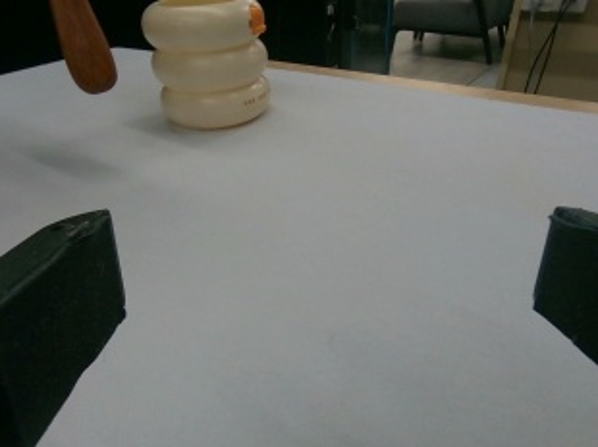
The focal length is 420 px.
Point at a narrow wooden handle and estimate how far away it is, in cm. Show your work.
Location: (83, 45)
Endpoints: (62, 51), (104, 37)
Size in pixels = √((104 − 62)² + (51 − 37)²) = 44 px
Real size ≈ 2.9 cm
Depth = focal length × real size ÷ size in pixels = 420 × 2.9 ÷ 44 = 27.7 cm
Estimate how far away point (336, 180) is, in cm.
28.9
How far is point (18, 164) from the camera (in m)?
0.34
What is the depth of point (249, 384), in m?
0.16
